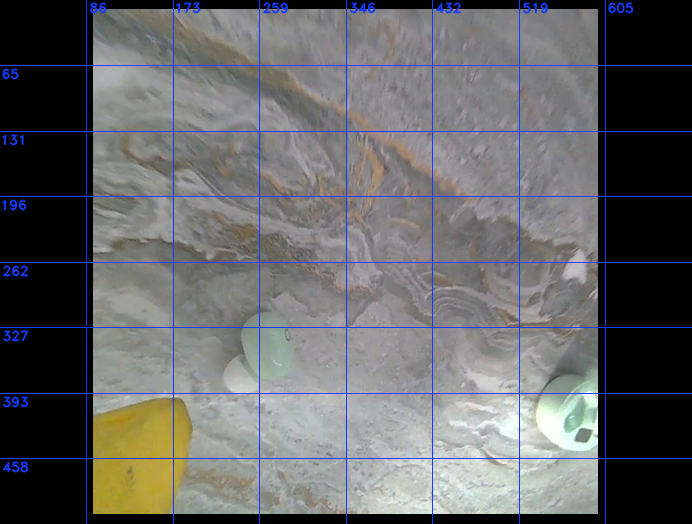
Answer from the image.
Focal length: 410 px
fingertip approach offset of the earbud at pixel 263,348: 4 cm
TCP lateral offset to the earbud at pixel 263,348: 4 cm left
